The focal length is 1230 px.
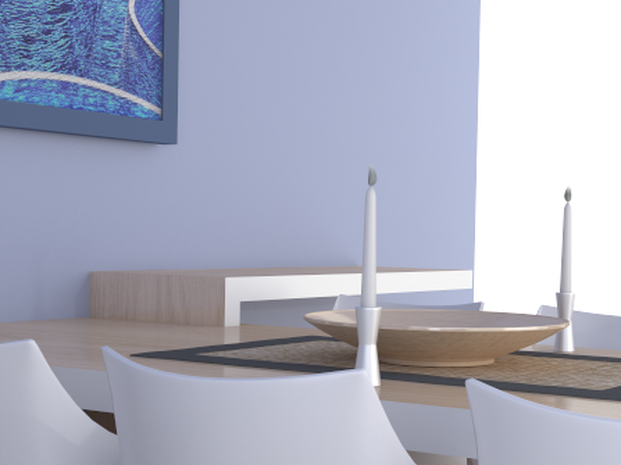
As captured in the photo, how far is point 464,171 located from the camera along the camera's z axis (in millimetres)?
5016

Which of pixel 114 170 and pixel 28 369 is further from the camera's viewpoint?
pixel 114 170

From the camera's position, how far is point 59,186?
3.23 meters

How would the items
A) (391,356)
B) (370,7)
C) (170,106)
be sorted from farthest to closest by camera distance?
(370,7) > (170,106) > (391,356)

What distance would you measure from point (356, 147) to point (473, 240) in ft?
3.11

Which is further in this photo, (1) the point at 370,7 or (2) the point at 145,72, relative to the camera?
(1) the point at 370,7

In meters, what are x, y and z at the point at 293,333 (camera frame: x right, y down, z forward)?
(-0.04, 0.24, 2.88)

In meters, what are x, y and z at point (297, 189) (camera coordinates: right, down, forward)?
(-0.04, -0.14, 4.08)

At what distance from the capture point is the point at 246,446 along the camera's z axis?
5.03 feet

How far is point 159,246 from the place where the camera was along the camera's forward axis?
11.6 feet

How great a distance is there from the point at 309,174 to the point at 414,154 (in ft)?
2.28

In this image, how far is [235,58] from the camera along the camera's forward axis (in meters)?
3.81

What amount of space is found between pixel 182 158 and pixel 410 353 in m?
1.64

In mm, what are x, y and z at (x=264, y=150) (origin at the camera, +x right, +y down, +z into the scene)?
(-143, -258, 3930)

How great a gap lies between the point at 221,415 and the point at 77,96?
1.81 m

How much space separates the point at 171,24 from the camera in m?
3.47

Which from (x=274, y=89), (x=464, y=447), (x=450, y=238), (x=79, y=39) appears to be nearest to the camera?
(x=464, y=447)

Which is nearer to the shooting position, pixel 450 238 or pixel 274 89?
pixel 274 89

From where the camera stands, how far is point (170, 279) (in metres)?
3.16

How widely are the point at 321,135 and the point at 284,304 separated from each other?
599 millimetres

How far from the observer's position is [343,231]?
4303 millimetres

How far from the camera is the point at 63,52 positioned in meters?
3.15

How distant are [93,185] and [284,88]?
0.90 meters
